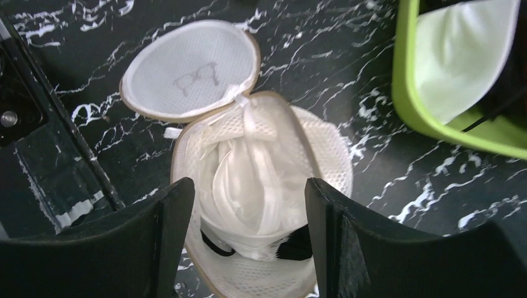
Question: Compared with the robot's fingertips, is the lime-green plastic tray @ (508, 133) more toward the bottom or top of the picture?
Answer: Top

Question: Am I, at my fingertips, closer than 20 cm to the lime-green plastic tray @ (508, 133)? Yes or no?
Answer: No

